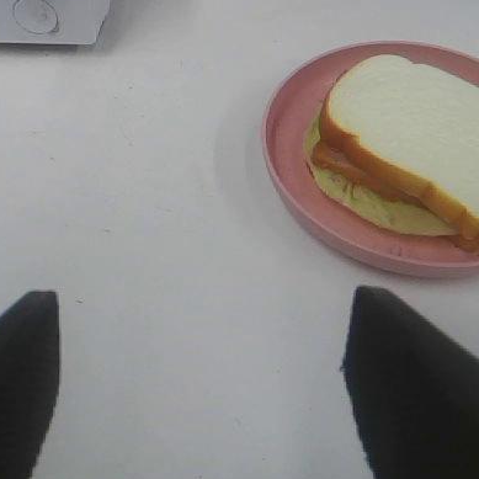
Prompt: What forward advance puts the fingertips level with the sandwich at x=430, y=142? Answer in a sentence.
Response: The forward distance from the fingertips along the tool axis to the sandwich at x=430, y=142 is 26.7cm.

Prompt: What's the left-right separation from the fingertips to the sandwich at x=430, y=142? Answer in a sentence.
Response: The lateral offset of the sandwich at x=430, y=142 from the gripper fingertips is 14.8cm right.

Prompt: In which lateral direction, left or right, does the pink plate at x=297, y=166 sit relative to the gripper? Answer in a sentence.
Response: From the hand's current position, the pink plate at x=297, y=166 is to the right.

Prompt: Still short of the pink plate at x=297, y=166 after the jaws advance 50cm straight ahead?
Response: No.

